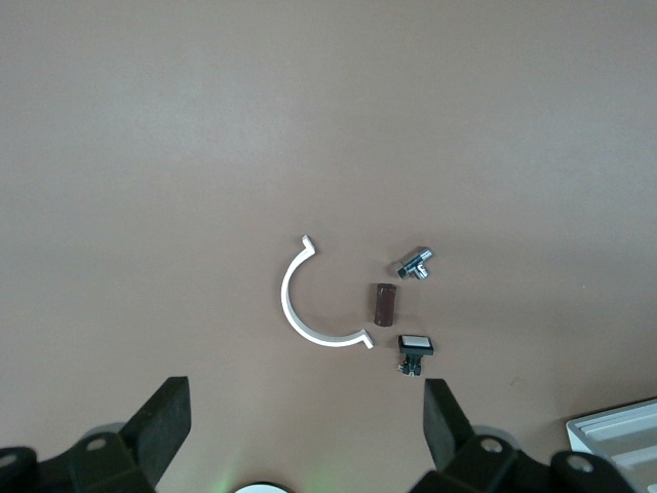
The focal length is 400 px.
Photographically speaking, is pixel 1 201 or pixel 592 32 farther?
pixel 1 201

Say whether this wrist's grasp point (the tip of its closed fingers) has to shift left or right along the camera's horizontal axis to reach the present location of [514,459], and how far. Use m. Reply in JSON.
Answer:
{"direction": "right", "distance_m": 0.057}

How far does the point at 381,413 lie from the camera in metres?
0.657

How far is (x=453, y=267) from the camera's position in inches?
23.96

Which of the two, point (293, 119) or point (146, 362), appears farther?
point (146, 362)

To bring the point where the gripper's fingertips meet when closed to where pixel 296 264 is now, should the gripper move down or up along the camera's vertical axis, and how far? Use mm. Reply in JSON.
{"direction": "up", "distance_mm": 42}

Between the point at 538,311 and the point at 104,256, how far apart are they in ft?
2.247

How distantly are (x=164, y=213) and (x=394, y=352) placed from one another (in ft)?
1.375

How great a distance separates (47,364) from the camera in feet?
2.147

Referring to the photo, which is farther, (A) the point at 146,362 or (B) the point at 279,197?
(A) the point at 146,362

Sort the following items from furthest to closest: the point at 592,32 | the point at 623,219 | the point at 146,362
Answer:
1. the point at 146,362
2. the point at 623,219
3. the point at 592,32

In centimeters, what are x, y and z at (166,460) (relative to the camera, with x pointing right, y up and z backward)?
(-5.4, -6.8, -12.8)

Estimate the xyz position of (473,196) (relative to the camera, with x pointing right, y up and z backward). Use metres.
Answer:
(0.210, 0.080, -0.588)

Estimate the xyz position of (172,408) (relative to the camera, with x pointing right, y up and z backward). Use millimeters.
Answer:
(-54, -54, -135)

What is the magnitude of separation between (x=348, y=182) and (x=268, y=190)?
0.120 metres

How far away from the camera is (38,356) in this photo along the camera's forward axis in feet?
2.140

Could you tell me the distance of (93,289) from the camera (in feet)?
2.061

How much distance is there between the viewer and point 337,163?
0.583 m

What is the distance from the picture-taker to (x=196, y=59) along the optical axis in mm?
560

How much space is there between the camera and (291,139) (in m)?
0.578

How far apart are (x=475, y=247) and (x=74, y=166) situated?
2.023 ft

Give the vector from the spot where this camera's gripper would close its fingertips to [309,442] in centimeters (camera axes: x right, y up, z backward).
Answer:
(-2.7, -26.1, -50.6)

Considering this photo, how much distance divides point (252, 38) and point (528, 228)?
0.486m

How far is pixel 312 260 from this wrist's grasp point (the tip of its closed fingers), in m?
0.450

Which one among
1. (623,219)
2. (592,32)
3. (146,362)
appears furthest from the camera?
(146,362)

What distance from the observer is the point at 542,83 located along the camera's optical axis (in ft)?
1.820

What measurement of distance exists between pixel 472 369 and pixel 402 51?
0.494 metres
